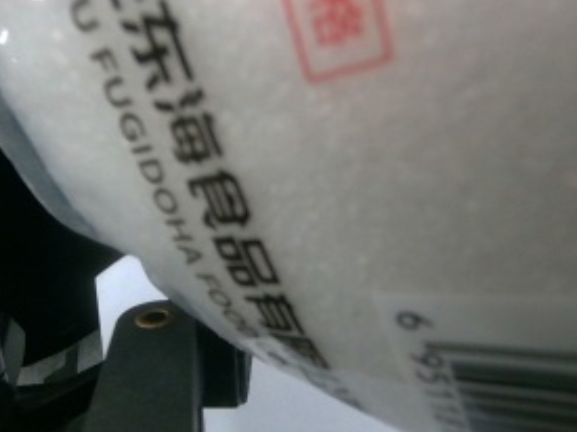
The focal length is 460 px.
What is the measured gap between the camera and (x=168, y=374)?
0.074 meters

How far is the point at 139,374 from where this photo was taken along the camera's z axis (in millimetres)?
73

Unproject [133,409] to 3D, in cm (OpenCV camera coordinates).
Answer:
(-2.2, 2.8, 6.6)

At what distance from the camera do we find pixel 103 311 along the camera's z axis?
344 mm

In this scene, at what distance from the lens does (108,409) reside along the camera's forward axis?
2.57 inches

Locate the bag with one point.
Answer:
(443, 158)

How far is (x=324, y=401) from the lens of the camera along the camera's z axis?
206 mm

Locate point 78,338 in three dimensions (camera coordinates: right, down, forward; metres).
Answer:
(-0.621, 0.364, 1.361)

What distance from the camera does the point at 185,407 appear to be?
0.221 ft

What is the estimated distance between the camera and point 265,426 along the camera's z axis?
0.694 ft

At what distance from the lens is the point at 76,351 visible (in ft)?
4.578
